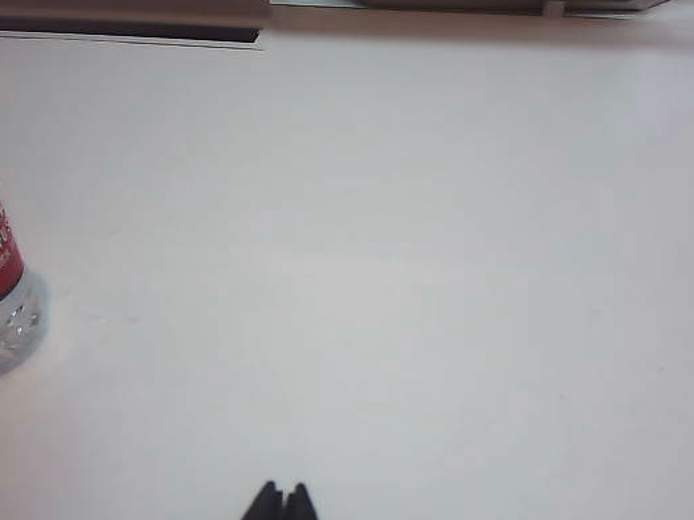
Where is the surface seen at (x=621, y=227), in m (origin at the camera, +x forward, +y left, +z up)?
(0.370, -0.166, 0.019)

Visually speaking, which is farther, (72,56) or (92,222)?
(72,56)

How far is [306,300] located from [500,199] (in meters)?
0.157

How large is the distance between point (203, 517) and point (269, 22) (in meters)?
0.591

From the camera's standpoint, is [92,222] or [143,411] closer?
[143,411]

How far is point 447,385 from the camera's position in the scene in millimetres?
266

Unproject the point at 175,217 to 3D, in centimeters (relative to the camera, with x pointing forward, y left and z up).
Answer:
(37.0, 10.4, 2.6)

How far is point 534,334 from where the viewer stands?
11.56 inches

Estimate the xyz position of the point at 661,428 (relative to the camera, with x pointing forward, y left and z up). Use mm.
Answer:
(251, -129, -69)

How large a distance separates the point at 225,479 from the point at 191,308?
101 mm

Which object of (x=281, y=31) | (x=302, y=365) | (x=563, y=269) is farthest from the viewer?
(x=281, y=31)

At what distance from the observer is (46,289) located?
1.025ft

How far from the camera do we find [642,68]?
1.935ft

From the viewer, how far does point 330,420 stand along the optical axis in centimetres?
25.0

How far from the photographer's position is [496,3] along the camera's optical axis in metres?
0.724

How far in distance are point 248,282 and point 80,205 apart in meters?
0.135

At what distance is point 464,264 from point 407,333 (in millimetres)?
67

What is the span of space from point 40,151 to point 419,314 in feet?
0.995

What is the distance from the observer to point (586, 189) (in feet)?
1.334

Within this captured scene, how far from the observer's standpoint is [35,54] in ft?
1.943

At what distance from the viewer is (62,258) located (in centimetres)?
33.4

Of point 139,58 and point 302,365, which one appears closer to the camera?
point 302,365

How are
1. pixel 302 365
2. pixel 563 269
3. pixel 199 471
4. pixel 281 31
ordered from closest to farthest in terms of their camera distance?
pixel 199 471
pixel 302 365
pixel 563 269
pixel 281 31
